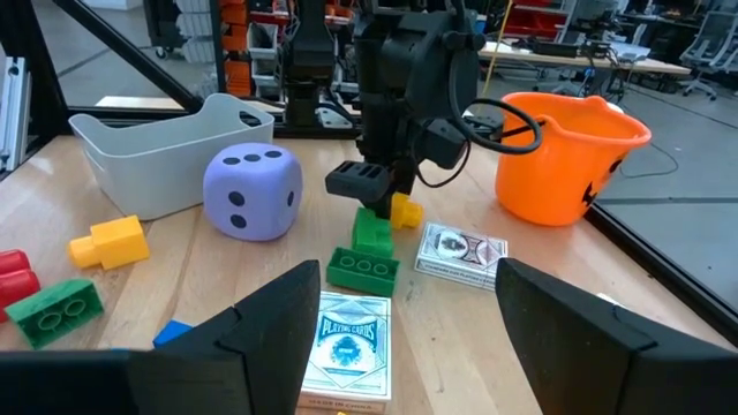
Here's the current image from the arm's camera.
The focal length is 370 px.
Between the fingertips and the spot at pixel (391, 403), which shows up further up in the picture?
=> the fingertips
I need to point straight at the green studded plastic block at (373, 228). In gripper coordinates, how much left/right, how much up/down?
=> left: 0.009 m, down: 0.096 m
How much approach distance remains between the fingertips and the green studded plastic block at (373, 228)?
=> approx. 0.253 m
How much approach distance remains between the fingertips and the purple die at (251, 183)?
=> approx. 0.243 m
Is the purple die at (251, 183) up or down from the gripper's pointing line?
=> down
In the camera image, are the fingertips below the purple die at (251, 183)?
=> yes
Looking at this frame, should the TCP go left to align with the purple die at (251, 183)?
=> yes
